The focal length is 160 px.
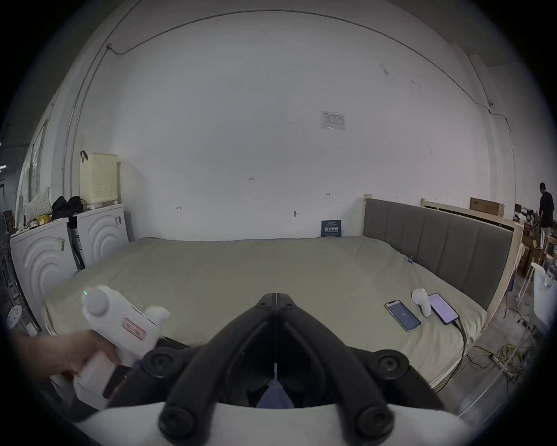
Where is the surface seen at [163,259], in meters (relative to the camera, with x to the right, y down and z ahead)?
(-0.689, 0.215, 0.816)

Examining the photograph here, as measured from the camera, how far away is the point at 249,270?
75.1cm

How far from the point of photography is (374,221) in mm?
1087

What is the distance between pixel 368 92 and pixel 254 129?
3.887ft

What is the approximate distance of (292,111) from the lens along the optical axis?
1.127m

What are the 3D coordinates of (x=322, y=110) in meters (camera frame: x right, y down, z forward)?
(0.363, -0.937, 1.136)

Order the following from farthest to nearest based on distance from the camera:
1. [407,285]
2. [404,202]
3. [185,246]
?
[404,202] → [185,246] → [407,285]

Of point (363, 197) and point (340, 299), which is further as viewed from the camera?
point (363, 197)

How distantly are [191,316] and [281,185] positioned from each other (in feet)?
3.473

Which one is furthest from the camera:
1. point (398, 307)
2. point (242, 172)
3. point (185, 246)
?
point (242, 172)

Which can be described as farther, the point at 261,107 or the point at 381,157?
the point at 381,157

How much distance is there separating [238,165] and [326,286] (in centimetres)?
103.7

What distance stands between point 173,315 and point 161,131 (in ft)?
4.825

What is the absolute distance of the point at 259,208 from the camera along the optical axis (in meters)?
1.271

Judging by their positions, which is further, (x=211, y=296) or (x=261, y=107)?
(x=261, y=107)

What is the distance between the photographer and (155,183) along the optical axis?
1167mm

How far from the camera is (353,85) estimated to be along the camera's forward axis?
1.084m

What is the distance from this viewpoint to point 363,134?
3.914ft

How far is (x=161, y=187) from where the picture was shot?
46.43 inches

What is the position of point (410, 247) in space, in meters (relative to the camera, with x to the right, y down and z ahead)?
(0.709, 0.131, 0.697)

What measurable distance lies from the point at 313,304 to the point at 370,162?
129.9 centimetres

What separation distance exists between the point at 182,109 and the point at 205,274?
4.455 ft

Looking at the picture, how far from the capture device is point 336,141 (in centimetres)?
119.9
